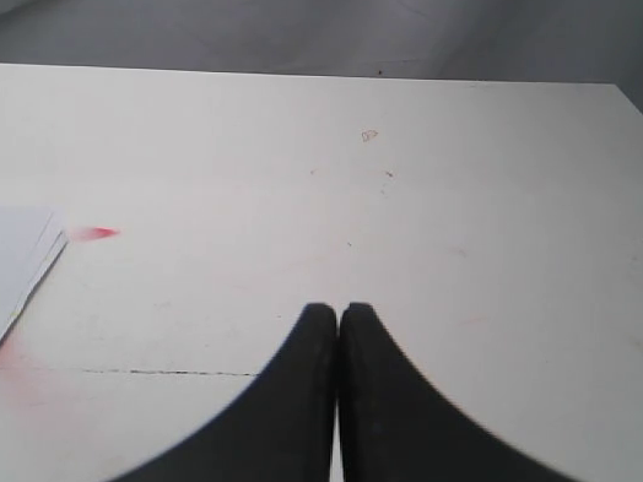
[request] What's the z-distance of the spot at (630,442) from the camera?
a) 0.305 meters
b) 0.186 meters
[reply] a
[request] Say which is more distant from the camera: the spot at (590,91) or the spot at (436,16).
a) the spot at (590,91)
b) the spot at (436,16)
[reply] b
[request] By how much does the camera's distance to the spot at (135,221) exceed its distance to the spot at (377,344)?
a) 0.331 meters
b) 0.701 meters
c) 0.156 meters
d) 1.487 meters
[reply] a
